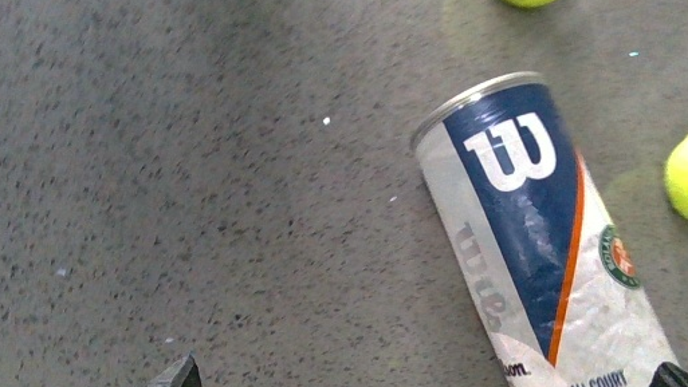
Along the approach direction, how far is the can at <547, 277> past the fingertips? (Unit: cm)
11.6
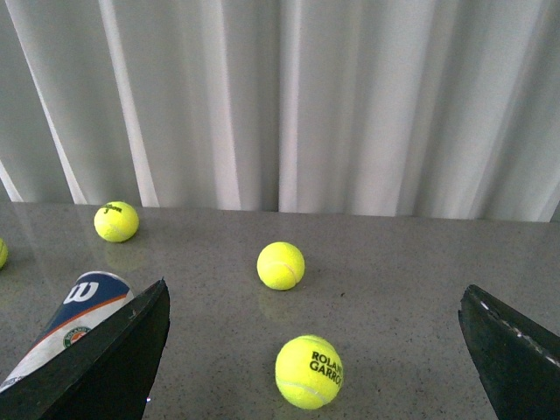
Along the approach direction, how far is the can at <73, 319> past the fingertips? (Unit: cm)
17.9
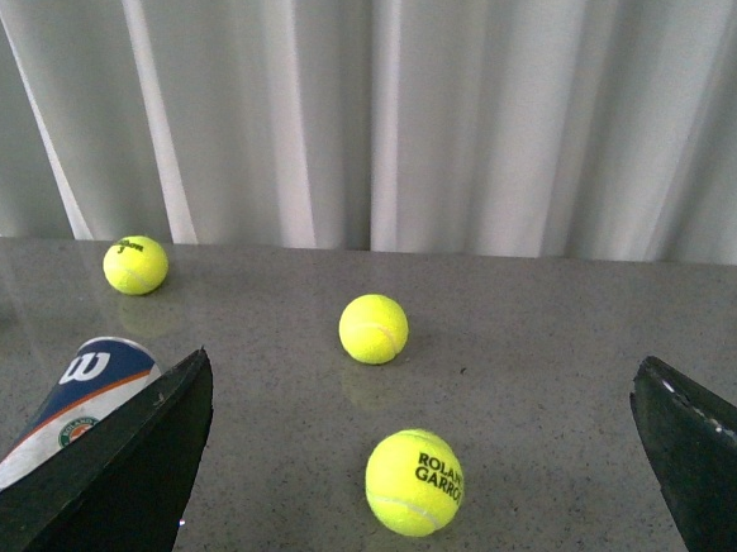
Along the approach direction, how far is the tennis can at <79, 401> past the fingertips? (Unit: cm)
17.8
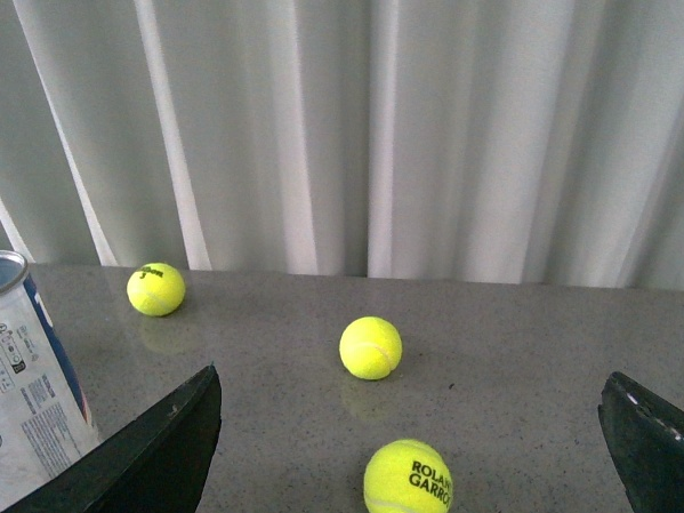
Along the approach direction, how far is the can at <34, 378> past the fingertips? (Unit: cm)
11.8
